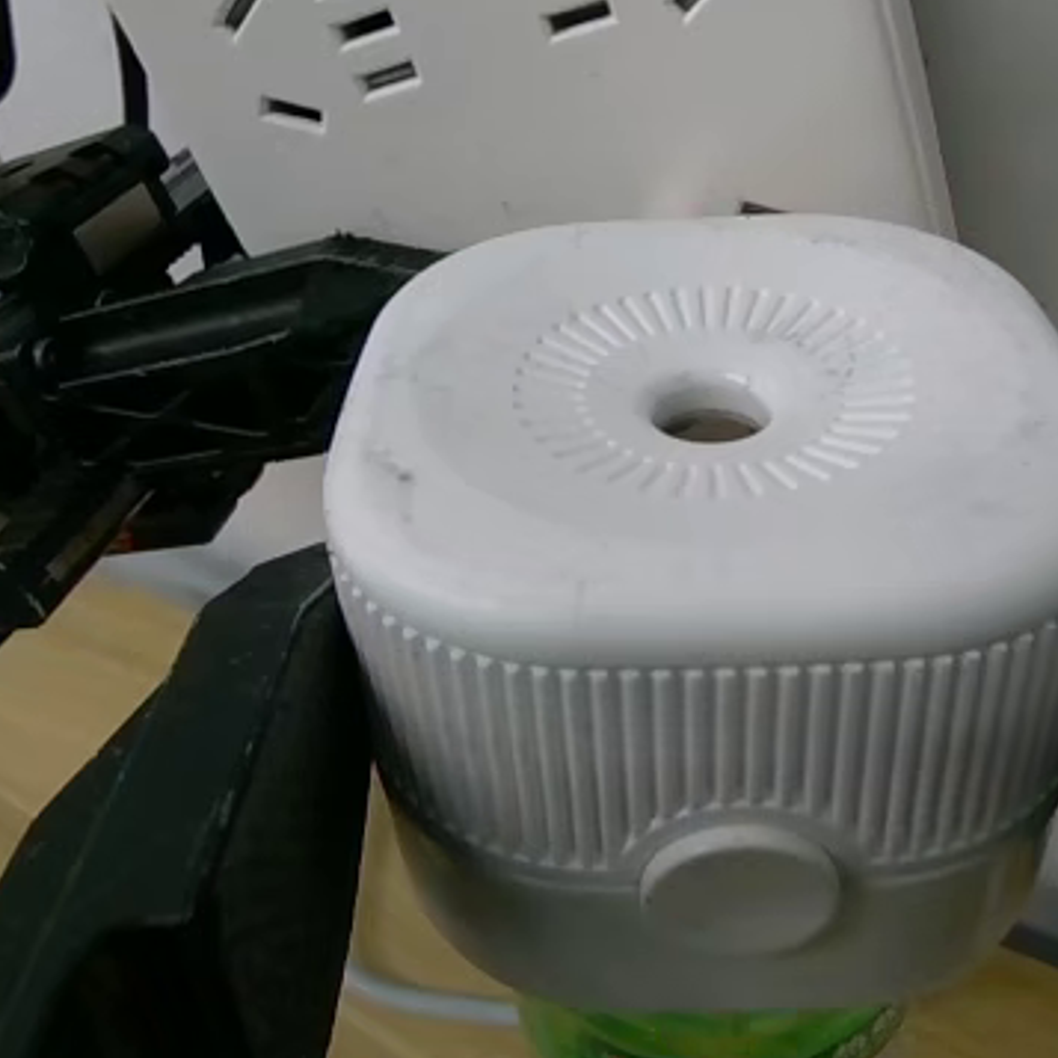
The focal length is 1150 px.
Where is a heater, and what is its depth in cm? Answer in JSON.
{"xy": [730, 496], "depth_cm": 7.4}
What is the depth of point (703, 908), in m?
0.075
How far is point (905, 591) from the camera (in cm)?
6.6
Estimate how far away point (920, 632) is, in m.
0.066
